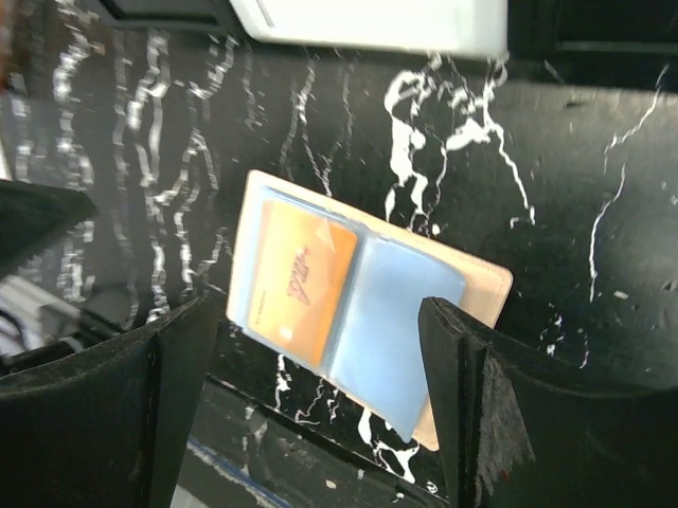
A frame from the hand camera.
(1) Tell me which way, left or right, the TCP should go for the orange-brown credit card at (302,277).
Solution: Left
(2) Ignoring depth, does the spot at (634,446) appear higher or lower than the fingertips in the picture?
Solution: Lower
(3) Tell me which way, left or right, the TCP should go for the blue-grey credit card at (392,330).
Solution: Right
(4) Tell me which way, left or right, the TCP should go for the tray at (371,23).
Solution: Right
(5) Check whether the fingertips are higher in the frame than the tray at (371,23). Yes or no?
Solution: No
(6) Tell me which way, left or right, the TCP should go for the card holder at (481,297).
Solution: Right
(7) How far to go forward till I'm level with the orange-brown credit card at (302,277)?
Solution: 59 millimetres
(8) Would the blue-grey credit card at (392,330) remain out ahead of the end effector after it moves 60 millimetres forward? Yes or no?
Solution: No
